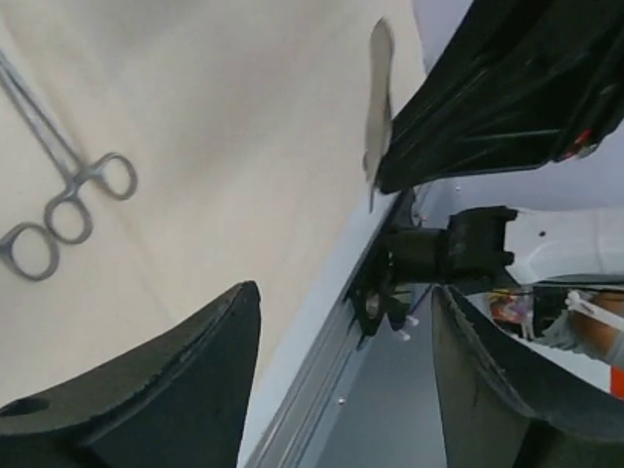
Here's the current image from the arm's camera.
| viewer distance to the spot at pixel (x=266, y=108) | 0.456 m |
| the spot at pixel (x=218, y=214) depth value | 0.409 m |
| nearer to lens (the spot at pixel (x=530, y=11) / the spot at pixel (x=48, y=192)) | the spot at pixel (x=530, y=11) |
| estimated depth of the spot at pixel (x=107, y=419) | 0.071 m |
